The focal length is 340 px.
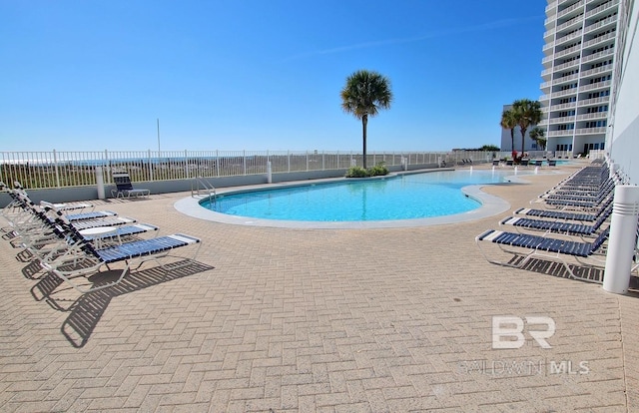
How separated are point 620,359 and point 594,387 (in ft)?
1.94

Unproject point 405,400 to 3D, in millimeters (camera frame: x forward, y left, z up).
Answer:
(2467, -618, -1391)

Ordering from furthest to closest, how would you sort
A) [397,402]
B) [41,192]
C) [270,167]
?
[270,167]
[41,192]
[397,402]

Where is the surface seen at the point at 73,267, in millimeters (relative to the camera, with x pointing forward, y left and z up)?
(5652, 4038, -1007)

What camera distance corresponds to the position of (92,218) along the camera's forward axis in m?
7.96

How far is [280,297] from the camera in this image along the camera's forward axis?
4.30 m

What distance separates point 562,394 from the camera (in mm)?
2523

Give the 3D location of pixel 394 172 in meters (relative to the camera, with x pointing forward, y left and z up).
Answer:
(31.48, -6.89, 3.15)

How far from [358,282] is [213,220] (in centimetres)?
561

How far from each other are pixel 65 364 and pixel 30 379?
237 millimetres

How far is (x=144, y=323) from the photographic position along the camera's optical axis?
3.65 m

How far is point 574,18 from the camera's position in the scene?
6019 centimetres

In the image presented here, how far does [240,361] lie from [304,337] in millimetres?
662

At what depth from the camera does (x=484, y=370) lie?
282cm

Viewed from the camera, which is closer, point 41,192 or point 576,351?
point 576,351

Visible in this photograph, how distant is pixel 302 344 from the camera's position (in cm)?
322

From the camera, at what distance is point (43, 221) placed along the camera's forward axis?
5.60m

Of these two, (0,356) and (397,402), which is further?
(0,356)

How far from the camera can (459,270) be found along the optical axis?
17.1ft

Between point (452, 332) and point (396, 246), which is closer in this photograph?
point (452, 332)

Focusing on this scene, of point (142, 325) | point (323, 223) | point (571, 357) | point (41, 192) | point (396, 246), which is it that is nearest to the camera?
point (571, 357)

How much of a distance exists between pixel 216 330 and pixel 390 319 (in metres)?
1.82

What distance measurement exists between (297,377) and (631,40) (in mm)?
16190
